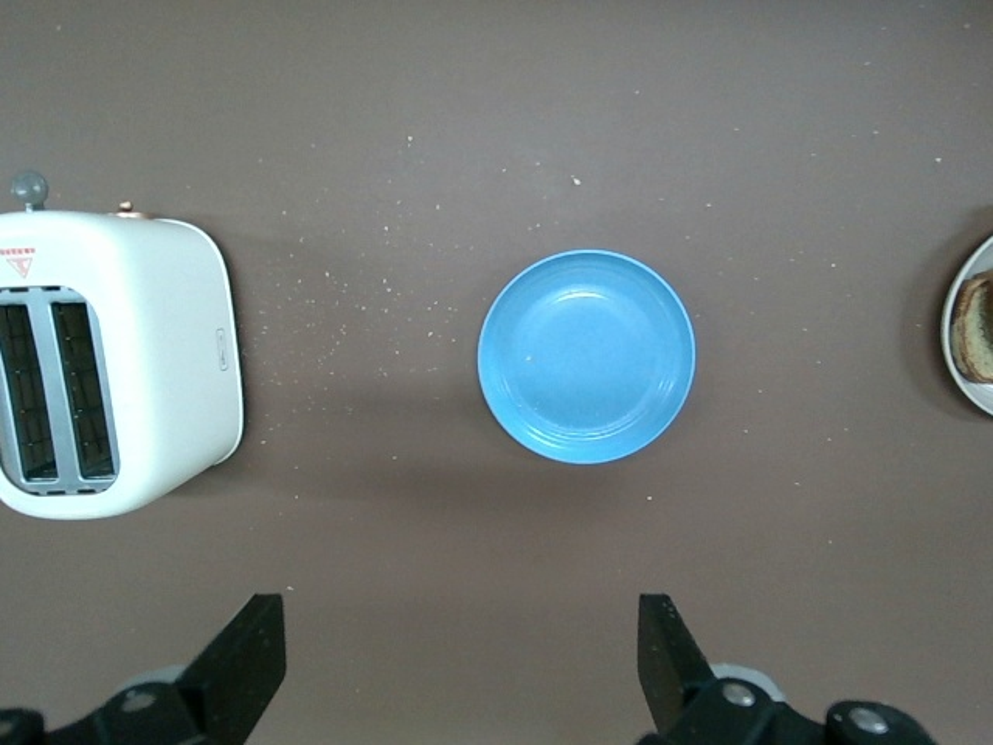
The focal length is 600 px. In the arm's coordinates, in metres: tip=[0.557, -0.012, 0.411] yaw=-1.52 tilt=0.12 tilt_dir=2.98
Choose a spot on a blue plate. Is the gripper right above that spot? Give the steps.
Blue plate: pixel (587, 349)
Where the gripper would land: (502, 355)
Error right in the picture ≈ 0.079 m
Error up in the picture ≈ 0.004 m
Picture right, in the arm's axes = (cos(yaw), sin(yaw)) = (cos(-1.52), sin(-1.52)) = (0.051, -0.999)
Picture up, in the arm's axes = (-sin(yaw), cos(yaw)) = (0.999, 0.051)
Move = error right × picture right + error up × picture up = 0.079 × (0.051, -0.999) + 0.004 × (0.999, 0.051) = (0.008, -0.079) m
Goal = tip + move = (0.557, -0.012) + (0.008, -0.079) = (0.565, -0.091) m
Distance to move = √(0.008² + (-0.079)²) = 0.079 m
Lined up (within 0.02 m)? 0.079 ≥ 0.02, so no
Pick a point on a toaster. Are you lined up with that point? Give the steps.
Toaster: pixel (121, 373)
Where the gripper would land: (502, 355)
Error right in the picture ≈ -0.260 m
Error up in the picture ≈ 0.019 m (measured parallel to the ground, though from here the point appears below the landing spot)
Picture right, in the arm's axes = (cos(yaw), sin(yaw)) = (cos(-1.52), sin(-1.52)) = (0.051, -0.999)
Picture up, in the arm's axes = (-sin(yaw), cos(yaw)) = (0.999, 0.051)
Move = error right × picture right + error up × picture up = -0.260 × (0.051, -0.999) + 0.019 × (0.999, 0.051) = (0.006, 0.261) m
Goal = tip + move = (0.557, -0.012) + (0.006, 0.261) = (0.563, 0.249) m
Distance to move = √(0.006² + 0.261²) = 0.261 m
Lined up (within 0.02 m)? 0.261 ≥ 0.02, so no
